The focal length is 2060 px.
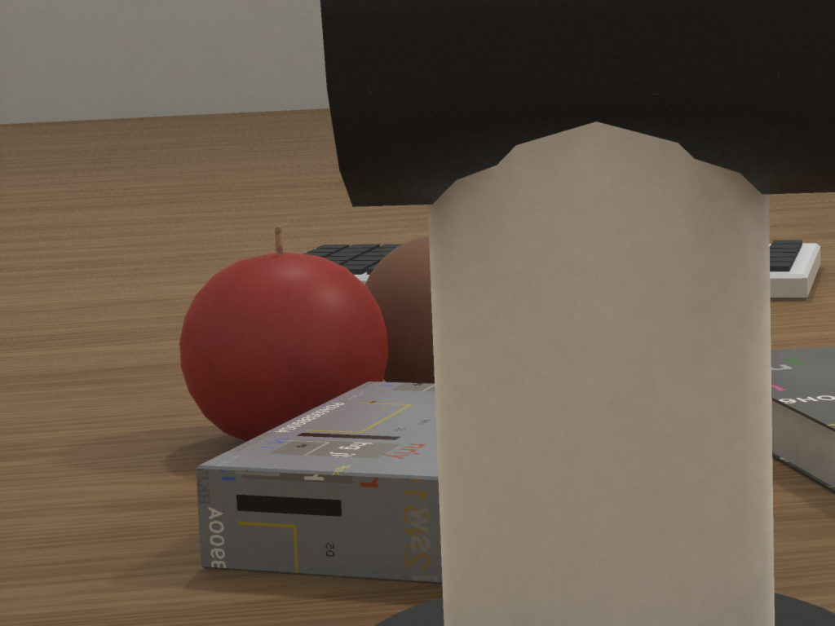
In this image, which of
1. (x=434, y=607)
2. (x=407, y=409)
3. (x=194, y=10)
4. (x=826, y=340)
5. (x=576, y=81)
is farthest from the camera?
(x=194, y=10)

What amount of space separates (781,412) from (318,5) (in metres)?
2.520

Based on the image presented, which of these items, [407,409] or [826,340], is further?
[826,340]

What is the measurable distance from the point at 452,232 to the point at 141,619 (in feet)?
0.714

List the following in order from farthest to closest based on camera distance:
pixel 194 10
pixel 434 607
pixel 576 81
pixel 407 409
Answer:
1. pixel 194 10
2. pixel 407 409
3. pixel 434 607
4. pixel 576 81

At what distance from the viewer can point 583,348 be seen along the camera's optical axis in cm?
35.4

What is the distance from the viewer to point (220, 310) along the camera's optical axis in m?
0.724

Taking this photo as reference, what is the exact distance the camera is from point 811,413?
0.670m

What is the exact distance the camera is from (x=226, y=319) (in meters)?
0.721

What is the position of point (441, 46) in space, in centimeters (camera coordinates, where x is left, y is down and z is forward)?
(-0.4, -4.4, 34.1)

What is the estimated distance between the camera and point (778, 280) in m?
1.049

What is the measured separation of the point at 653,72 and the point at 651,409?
0.193 feet

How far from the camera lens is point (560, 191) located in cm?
35.1

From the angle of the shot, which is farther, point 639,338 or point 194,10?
point 194,10

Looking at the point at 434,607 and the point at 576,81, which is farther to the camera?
the point at 434,607

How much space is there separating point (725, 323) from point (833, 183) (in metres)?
0.032

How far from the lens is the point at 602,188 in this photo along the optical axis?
1.145 feet

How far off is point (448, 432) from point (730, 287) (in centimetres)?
5.8

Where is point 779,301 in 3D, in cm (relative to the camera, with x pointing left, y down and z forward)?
(-18.5, -0.6, 105.1)

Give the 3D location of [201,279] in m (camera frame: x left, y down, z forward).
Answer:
(0.128, -0.020, 1.223)

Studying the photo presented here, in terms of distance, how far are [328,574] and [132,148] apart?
1887mm

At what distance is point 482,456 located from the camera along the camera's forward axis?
36.7 cm

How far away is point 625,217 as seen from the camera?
35.0 cm
